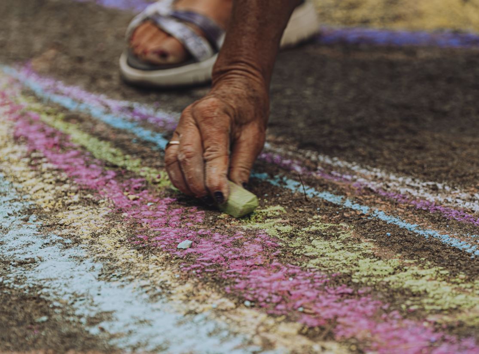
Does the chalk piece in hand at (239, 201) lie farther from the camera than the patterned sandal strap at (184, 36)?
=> no
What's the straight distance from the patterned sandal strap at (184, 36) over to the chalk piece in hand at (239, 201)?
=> I get 36.3 centimetres.
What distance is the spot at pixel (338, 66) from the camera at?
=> Estimated at 106.3 centimetres.
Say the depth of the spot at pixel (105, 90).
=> Approximately 98.8 centimetres.
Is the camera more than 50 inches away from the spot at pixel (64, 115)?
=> no
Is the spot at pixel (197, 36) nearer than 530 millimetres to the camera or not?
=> no
